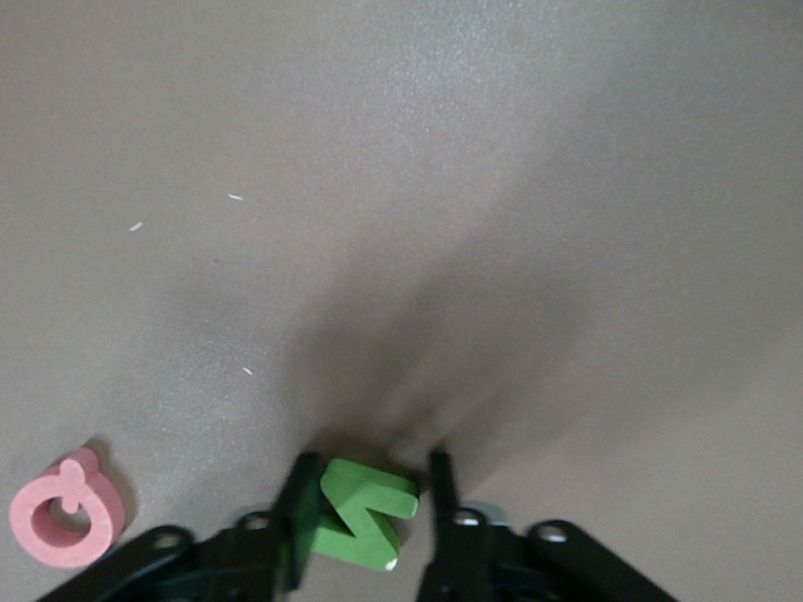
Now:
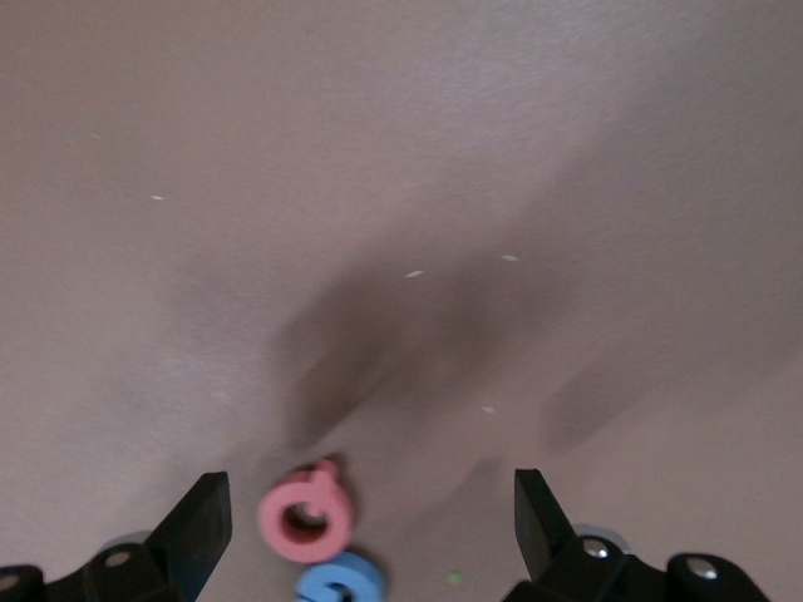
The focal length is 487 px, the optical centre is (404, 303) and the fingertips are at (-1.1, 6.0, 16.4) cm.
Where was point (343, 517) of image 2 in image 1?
[105, 511]
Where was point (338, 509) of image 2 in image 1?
[95, 502]
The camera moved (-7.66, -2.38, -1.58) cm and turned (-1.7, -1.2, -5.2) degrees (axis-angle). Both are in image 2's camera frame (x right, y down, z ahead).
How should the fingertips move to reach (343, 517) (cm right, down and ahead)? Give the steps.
Match in image 1: (105, 511)
Lens distortion: small
With the camera's turn undone = (105, 511) rotated by (1.7, 1.2, 5.2) degrees = (106, 465)
Disparity in x = 106 − 343 = -237 px
Pixels from centre = 106 − 404 = -298 px
Depth = (focal length × move right − pixels from centre × move ahead) ÷ disparity = (487 × (-7.66) − (-298) × (-1.58)) ÷ (-237) = (-3730.42 − 470.84) ÷ (-237) = -4201.26 ÷ (-237) = 17.7 cm
Right of the camera = (x − centre x) × depth ÷ focal length = (343 − 404) × 17.7 ÷ 487 = -2.2 cm
Down from the camera = (y − centre y) × depth ÷ focal length = (517 − 303) × 17.7 ÷ 487 = 7.8 cm
Offset = (right, down, depth) − fingertips = (-2.2, 7.8, 17.7) − (-1.1, 6.0, 16.4) = (-1.1, 1.8, 1.3) cm
Would closing now pinch that exact spot? no
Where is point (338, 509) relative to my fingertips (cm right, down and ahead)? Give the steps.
Match in image 1: (95, 502)
Lens distortion: small
With the camera's turn undone = (95, 502) rotated by (1.7, 1.2, 5.2) degrees = (97, 455)
Disparity in x = 97 − 338 = -241 px
Pixels from centre = 97 − 404 = -307 px
Depth = (focal length × move right − pixels from centre × move ahead) ÷ disparity = (487 × (-7.66) − (-307) × (-1.58)) ÷ (-241) = (-3730.42 − 485.06) ÷ (-241) = -4215.48 ÷ (-241) = 17.5 cm
Right of the camera = (x − centre x) × depth ÷ focal length = (338 − 404) × 17.5 ÷ 487 = -2.4 cm
Down from the camera = (y − centre y) × depth ÷ focal length = (509 − 303) × 17.5 ÷ 487 = 7.4 cm
Offset = (right, down, depth) − fingertips = (-2.4, 7.4, 17.5) − (-1.1, 6.0, 16.4) = (-1.3, 1.4, 1.1) cm
Would closing now pinch that exact spot? maybe
